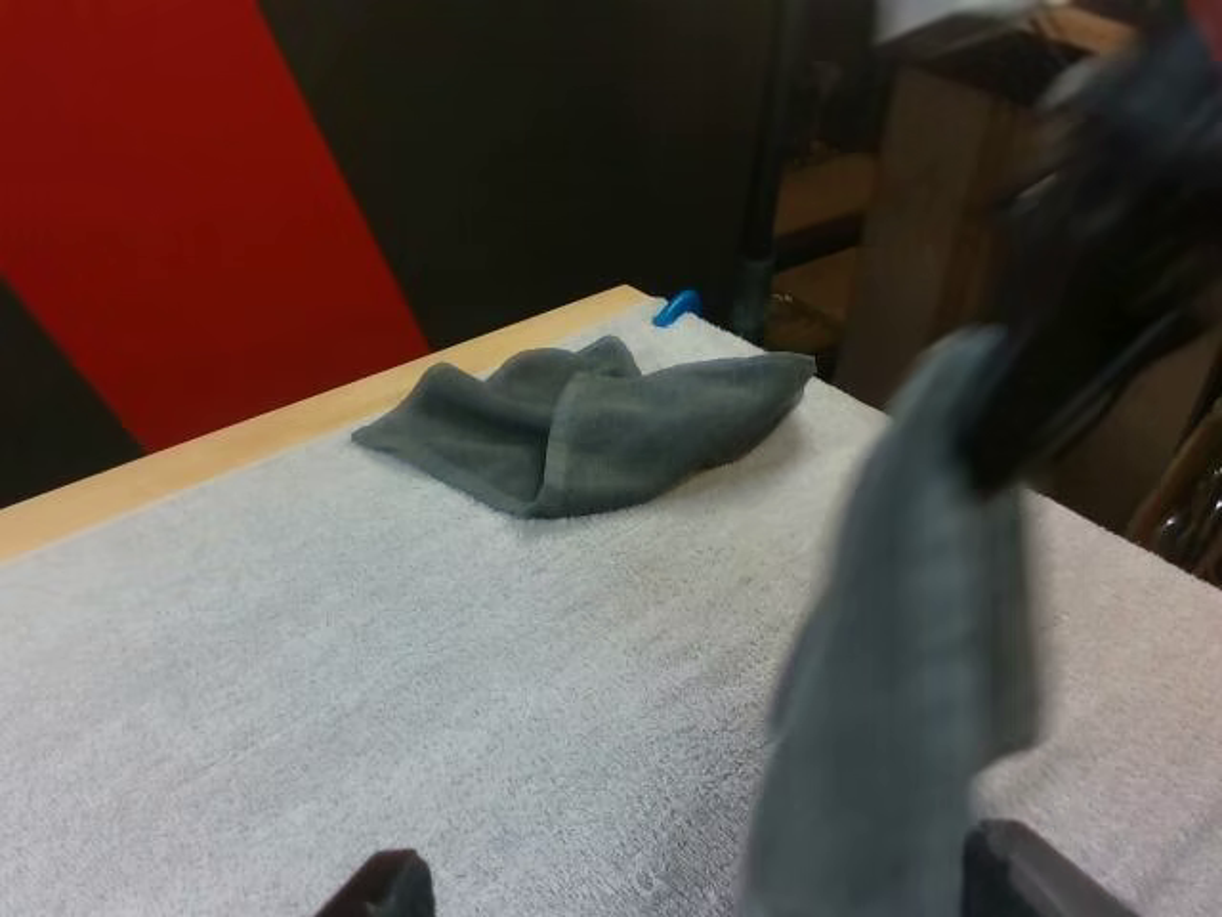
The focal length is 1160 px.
The hanging towel at 907,650 doesn't move, so does the crumpled towel at 575,423 have to travel farther from the camera or closer to the camera to get to it? Closer
In terms of the image's left and right, which way does the crumpled towel at 575,423 go to reach the hanging towel at 907,650? Right
To reach the hanging towel at 907,650 in this image, which way should the crumpled towel at 575,423 go vertically? Down
